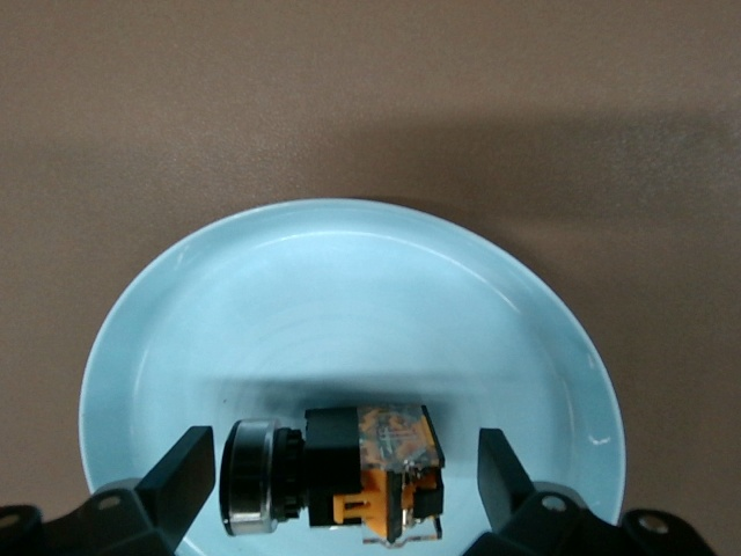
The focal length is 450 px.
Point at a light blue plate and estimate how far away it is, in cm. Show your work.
Pixel: (296, 306)
Edges: (107, 319), (620, 426)
Apparent size = √((620 − 107)² + (426 − 319)²) = 524 px
True size ≈ 16.7 cm
Distance = focal length × true size ÷ apparent size = 450 × 16.7 ÷ 524 = 14.3 cm
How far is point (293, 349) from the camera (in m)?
0.156
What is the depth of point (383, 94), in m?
0.139
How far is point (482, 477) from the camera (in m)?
0.145
